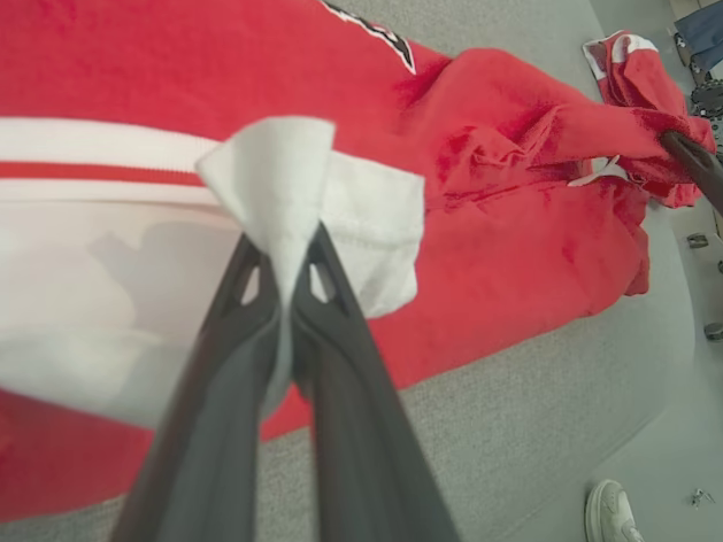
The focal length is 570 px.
Farther one, the spot at pixel [606, 52] or the spot at pixel [592, 517]? Format: JSON

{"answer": "spot at pixel [592, 517]"}

So which is further, the spot at pixel [706, 458] or the spot at pixel [472, 374]? Format: JSON

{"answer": "spot at pixel [706, 458]"}

is the camera less than 60 centimetres away from the spot at pixel [508, 0]
Format: JSON

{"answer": true}

